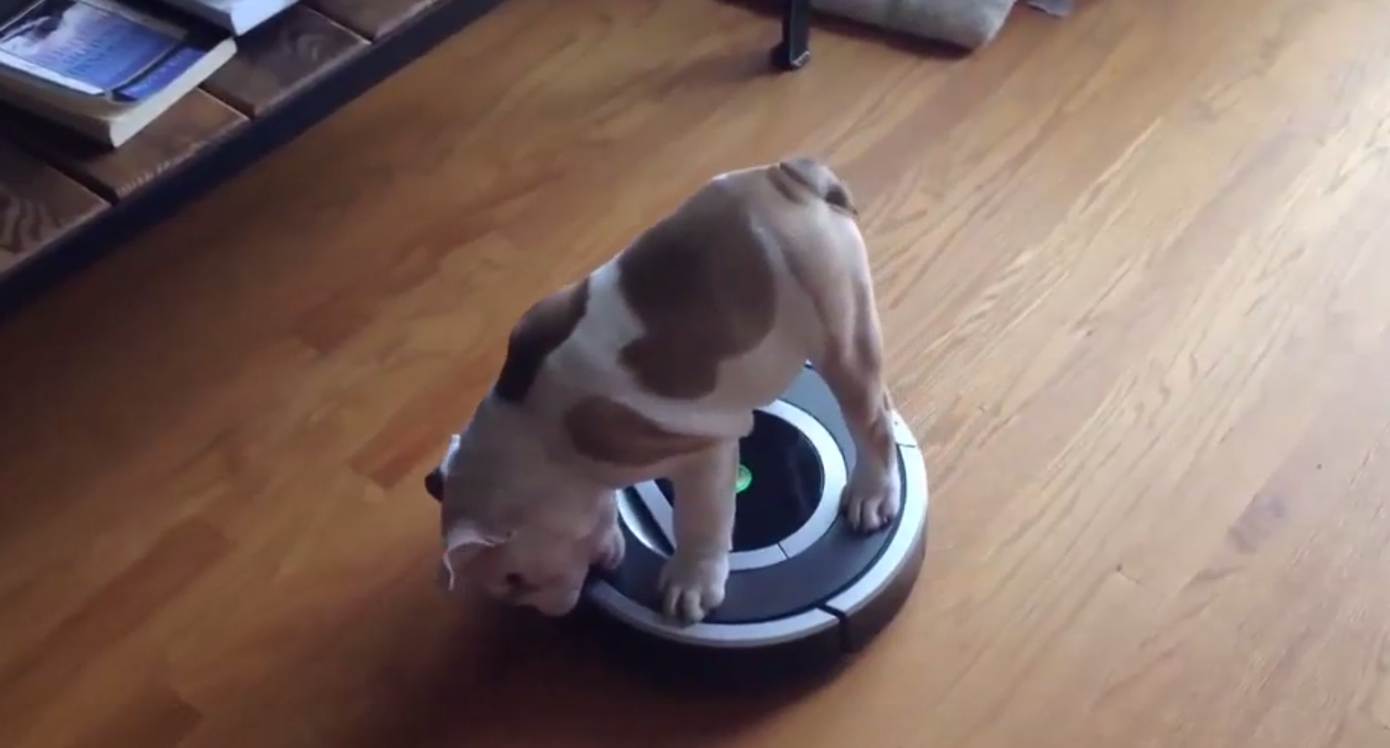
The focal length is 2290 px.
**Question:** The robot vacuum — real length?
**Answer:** 0.32 m

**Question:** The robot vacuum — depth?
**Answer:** 2.01 m

